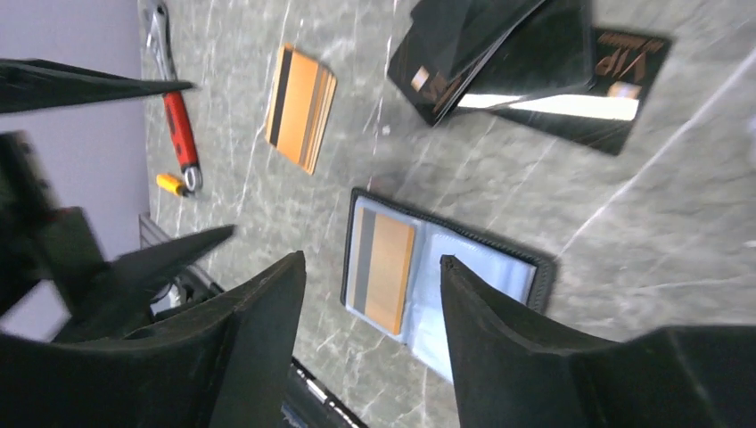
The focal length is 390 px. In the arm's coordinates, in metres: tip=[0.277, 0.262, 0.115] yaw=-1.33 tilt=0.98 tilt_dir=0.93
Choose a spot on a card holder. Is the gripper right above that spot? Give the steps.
Card holder: pixel (400, 238)
Where the gripper would land: (502, 221)
Error right in the image ≈ -0.069 m
Error up in the image ≈ -0.019 m
Image right, in the arm's axes = (cos(yaw), sin(yaw)) = (cos(-1.33), sin(-1.33)) = (0.238, -0.971)
Image up, in the arm's axes = (-sin(yaw), cos(yaw)) = (0.971, 0.238)
Move = error right × image right + error up × image up = -0.069 × (0.238, -0.971) + (-0.019) × (0.971, 0.238) = (-0.035, 0.062) m
Goal = tip + move = (0.277, 0.262) + (-0.035, 0.062) = (0.242, 0.324) m
Distance to move = √((-0.035)² + 0.062²) = 0.071 m
Lined up (within 0.02 m)? 0.071 ≥ 0.02, so no
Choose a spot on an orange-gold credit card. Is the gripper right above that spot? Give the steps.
Orange-gold credit card: pixel (306, 80)
Where the gripper would land: (502, 221)
Error right in the image ≈ -0.167 m
Error up in the image ≈ 0.095 m
Image right, in the arm's axes = (cos(yaw), sin(yaw)) = (cos(-1.33), sin(-1.33)) = (0.238, -0.971)
Image up, in the arm's axes = (-sin(yaw), cos(yaw)) = (0.971, 0.238)
Move = error right × image right + error up × image up = -0.167 × (0.238, -0.971) + 0.095 × (0.971, 0.238) = (0.052, 0.185) m
Goal = tip + move = (0.277, 0.262) + (0.052, 0.185) = (0.329, 0.447) m
Distance to move = √(0.052² + 0.185²) = 0.192 m
Lined up (within 0.02 m)? 0.192 ≥ 0.02, so no
